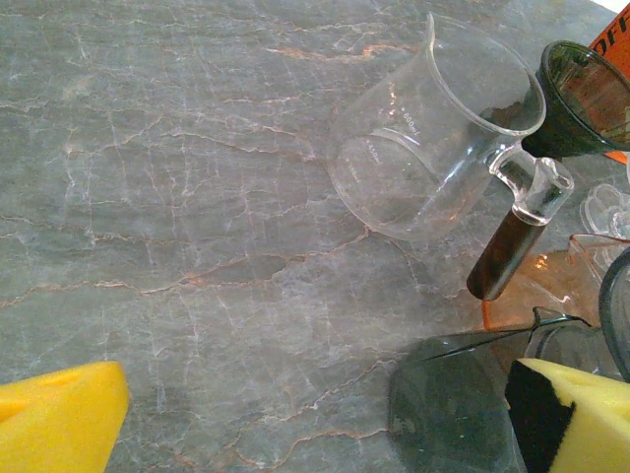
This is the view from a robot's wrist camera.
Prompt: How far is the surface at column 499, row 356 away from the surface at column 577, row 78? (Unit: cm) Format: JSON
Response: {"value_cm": 28.7}

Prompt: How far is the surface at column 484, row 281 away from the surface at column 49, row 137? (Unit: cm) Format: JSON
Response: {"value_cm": 27.2}

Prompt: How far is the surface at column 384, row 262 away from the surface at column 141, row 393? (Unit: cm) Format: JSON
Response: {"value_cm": 16.7}

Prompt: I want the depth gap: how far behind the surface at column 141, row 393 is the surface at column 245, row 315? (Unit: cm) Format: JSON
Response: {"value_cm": 3.3}

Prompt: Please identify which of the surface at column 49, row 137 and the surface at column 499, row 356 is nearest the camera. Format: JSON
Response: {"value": "surface at column 499, row 356"}

